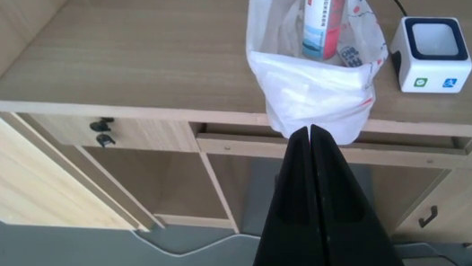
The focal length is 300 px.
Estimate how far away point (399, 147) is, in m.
0.545
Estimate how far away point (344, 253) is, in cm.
6.7
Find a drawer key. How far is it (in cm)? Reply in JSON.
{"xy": [426, 221], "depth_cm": 75.8}
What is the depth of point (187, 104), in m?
0.469
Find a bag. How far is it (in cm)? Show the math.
Position in the image: (320, 93)
Endpoints: (247, 59), (379, 66)
Apparent span = sqrt((379 - 247)^2 + (66 - 59)^2) = 132 px
Real span ≈ 17.2 cm
Distance from the camera = focal length * real span / apparent span = 300 * 17.2 / 132 = 39.1 cm
